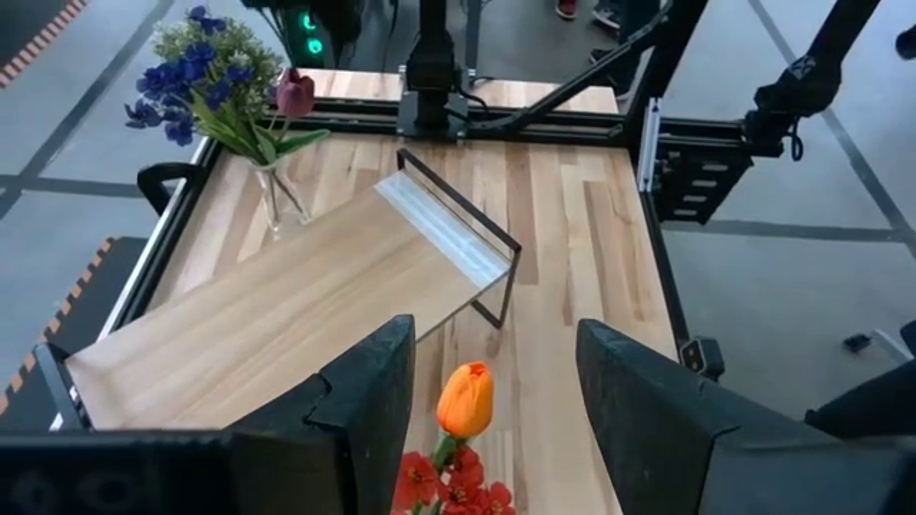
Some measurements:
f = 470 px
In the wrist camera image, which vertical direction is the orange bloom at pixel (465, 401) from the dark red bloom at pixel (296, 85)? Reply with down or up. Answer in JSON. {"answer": "down"}
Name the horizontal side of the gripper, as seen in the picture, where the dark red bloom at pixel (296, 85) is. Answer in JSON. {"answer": "left"}
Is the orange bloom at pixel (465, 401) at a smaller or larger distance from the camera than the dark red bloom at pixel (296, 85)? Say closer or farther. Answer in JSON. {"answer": "closer"}
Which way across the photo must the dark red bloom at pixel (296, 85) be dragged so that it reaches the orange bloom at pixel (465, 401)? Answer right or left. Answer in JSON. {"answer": "right"}
